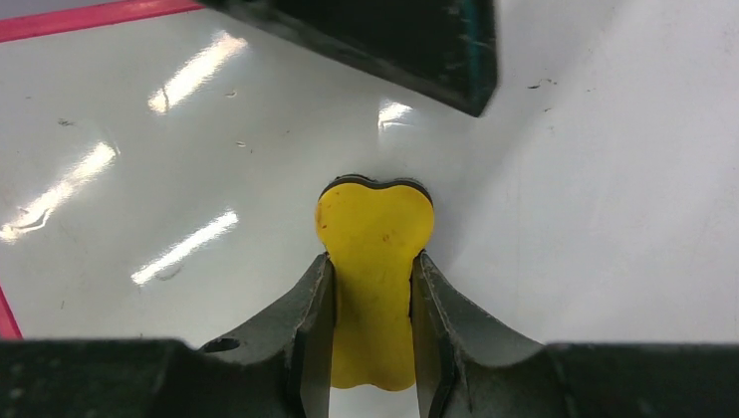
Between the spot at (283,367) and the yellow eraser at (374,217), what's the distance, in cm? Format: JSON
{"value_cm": 8.0}
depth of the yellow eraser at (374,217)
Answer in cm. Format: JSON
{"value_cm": 13.1}
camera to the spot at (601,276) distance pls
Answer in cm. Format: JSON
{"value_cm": 16.5}
